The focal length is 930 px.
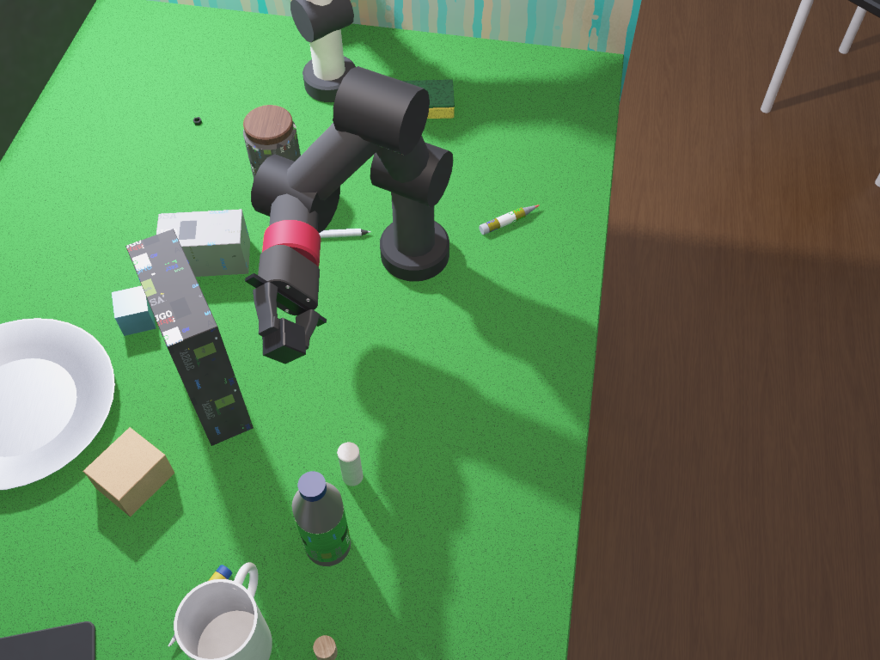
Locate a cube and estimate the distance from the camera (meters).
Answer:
(132, 311), 1.294 meters

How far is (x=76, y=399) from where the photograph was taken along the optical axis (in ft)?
4.14

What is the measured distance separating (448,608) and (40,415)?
60.3 cm

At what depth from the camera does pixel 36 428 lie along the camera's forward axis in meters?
1.24

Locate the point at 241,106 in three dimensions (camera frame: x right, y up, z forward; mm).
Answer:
(-338, 382, 1587)

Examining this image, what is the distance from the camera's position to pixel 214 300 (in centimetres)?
136.0

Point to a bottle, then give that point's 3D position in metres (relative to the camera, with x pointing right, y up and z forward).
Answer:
(320,520), at (-0.132, -0.211, 1.030)

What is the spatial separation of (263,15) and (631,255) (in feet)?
3.63

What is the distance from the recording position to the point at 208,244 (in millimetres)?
1325

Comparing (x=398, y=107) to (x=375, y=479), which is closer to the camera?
(x=398, y=107)

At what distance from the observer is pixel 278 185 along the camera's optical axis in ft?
3.81

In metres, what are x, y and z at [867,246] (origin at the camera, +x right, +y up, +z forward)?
(1.093, 0.214, 2.380)

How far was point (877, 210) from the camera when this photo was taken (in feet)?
8.03

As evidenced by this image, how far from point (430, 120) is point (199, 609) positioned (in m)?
0.88

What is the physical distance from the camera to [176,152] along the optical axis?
152.6 centimetres

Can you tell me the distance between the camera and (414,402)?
4.151ft

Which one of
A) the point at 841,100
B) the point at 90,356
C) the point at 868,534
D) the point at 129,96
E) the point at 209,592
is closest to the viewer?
the point at 209,592

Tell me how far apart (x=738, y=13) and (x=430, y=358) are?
6.943 feet

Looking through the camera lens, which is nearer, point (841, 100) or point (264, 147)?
point (264, 147)
